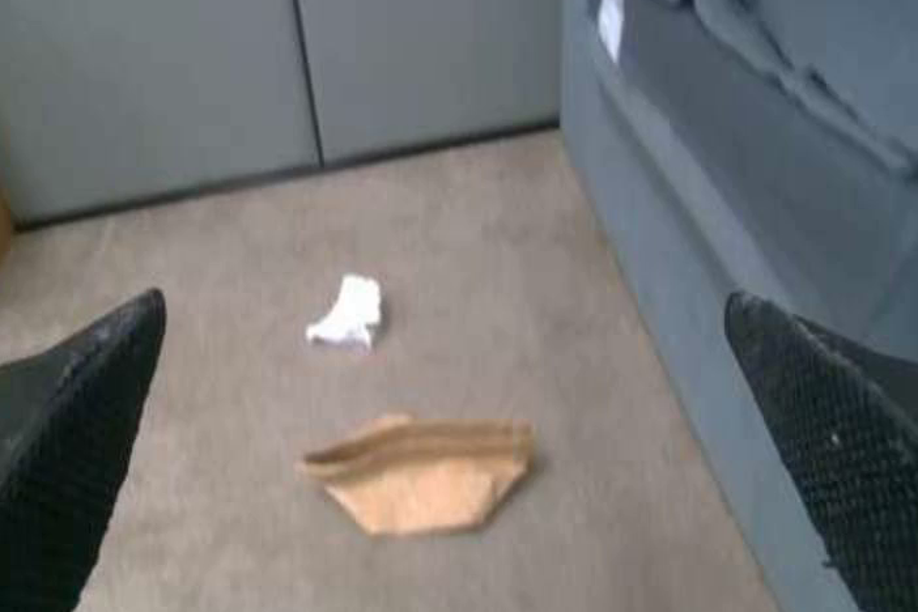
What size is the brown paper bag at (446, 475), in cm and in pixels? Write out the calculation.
Actual size ~ 21.6 cm
Edges: (306, 475), (527, 475)
Apparent size = 527 - 306 = 221 px
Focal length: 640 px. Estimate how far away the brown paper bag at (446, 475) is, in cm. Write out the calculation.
Distance from the camera = focal length * actual size / apparent size = 640 * 21.6 / 221 = 62.6 cm
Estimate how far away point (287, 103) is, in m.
1.086
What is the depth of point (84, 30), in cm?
99.6
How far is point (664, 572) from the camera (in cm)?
53.4
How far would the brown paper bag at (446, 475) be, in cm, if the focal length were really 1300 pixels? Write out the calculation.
Distance from the camera = focal length * actual size / apparent size = 1300 * 21.6 / 221 = 127.1 cm
